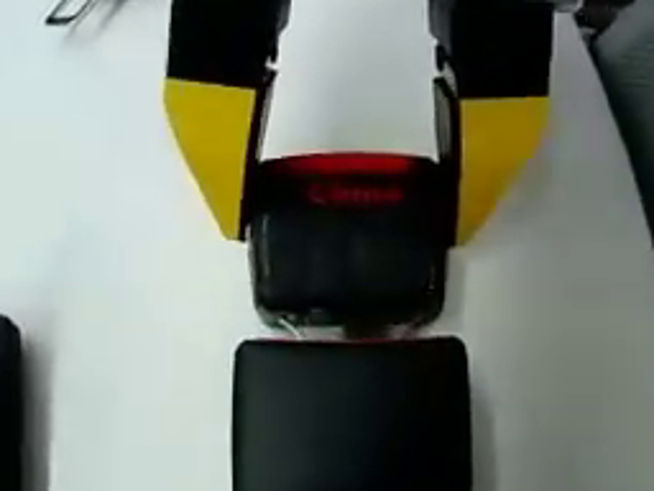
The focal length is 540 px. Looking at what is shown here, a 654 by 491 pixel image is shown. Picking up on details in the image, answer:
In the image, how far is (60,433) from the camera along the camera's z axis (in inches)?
5.27

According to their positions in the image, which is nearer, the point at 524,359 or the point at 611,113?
the point at 524,359

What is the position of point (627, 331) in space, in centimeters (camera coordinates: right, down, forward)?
(8.7, 2.3, 13.9)

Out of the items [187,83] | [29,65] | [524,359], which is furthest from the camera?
[29,65]

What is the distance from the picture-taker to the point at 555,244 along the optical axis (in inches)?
6.03

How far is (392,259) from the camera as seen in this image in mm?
129

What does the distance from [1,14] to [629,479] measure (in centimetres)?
34.7

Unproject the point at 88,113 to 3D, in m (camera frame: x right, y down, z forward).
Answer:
(-0.092, -0.053, 0.192)

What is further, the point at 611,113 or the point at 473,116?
the point at 611,113

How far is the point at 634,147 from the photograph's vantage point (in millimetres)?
185

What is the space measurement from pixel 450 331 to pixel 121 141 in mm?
129

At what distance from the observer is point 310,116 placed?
0.18 metres

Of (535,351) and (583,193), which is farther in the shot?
(583,193)

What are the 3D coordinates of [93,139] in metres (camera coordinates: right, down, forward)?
(-0.085, -0.041, 0.184)

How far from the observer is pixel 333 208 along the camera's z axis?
0.436 ft

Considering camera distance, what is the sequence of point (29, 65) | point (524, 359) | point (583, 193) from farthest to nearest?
point (29, 65), point (583, 193), point (524, 359)

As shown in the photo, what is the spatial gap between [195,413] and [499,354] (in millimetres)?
83

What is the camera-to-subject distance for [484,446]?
0.13 meters

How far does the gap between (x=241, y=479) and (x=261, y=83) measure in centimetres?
8.3

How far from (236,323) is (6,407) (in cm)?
7.1

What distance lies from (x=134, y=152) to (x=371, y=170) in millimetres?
91

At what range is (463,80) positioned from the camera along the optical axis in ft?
0.36

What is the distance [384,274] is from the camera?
0.13 m
